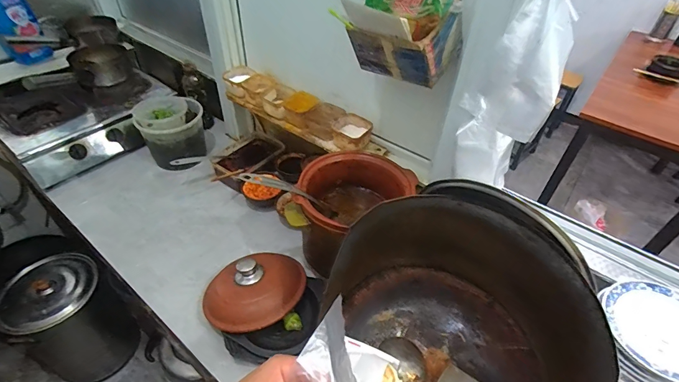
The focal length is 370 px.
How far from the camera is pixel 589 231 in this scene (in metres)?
0.70

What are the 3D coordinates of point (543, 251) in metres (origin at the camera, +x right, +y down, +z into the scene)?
(0.321, 0.096, 0.577)

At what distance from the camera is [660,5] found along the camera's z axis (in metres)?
1.50

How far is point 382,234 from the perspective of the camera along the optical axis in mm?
676

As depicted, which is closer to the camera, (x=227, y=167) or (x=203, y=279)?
(x=203, y=279)

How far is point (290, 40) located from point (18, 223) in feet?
3.65

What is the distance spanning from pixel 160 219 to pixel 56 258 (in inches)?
21.18

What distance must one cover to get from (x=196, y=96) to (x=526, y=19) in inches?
35.86

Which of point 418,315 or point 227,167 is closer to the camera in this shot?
point 418,315

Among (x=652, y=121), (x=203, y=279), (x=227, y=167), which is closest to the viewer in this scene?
(x=203, y=279)

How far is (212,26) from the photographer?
2.797 ft

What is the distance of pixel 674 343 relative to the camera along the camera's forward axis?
53.2 centimetres

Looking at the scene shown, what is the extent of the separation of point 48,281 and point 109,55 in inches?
27.61

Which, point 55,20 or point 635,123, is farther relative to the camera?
point 635,123

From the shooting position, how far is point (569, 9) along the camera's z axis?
448 mm

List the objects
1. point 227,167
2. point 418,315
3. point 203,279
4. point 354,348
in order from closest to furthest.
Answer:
point 354,348 → point 418,315 → point 203,279 → point 227,167

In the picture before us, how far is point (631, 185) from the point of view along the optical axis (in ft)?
6.13

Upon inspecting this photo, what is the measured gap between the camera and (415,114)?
0.78 metres

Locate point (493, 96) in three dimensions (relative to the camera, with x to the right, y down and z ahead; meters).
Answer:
(0.220, -0.135, 0.523)

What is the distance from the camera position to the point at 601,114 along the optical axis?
1395 millimetres

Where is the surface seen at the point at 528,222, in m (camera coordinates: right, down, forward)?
(0.300, 0.050, 0.582)

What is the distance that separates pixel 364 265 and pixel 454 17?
17.62 inches

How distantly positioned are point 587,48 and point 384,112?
169.3 centimetres
